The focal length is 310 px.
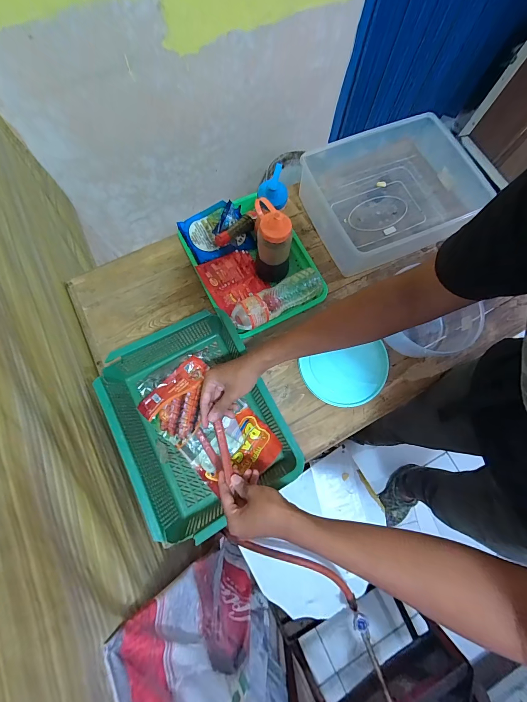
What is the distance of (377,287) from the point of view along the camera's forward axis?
0.43 meters

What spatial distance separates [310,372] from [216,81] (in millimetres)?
958

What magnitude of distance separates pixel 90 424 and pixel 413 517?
4.344 feet

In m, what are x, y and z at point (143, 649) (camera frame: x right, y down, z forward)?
(-0.148, 0.365, 0.430)

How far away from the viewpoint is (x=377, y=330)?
1.495ft

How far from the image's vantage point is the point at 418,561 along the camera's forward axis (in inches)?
14.78

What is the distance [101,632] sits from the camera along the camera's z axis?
37.7 cm

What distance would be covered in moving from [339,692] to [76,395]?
54.91 inches

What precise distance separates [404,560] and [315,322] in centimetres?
30.5

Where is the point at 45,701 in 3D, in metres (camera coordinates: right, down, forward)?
(-0.178, 0.285, 0.291)

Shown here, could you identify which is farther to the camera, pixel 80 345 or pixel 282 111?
pixel 282 111

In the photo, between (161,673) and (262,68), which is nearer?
(161,673)

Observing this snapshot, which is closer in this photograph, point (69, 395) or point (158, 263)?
point (69, 395)

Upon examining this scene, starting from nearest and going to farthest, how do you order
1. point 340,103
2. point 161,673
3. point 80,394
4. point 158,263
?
1. point 161,673
2. point 80,394
3. point 158,263
4. point 340,103

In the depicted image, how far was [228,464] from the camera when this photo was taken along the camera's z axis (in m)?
0.53

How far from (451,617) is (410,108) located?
2.10 m

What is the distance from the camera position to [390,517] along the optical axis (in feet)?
4.25

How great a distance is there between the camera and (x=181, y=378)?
0.65 m

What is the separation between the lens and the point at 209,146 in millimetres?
1148

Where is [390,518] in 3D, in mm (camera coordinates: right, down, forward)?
(502, 647, 1296)

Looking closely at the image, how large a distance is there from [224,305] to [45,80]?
2.502 ft

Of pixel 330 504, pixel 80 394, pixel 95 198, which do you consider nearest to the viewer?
pixel 80 394

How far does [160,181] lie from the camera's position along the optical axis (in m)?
1.21
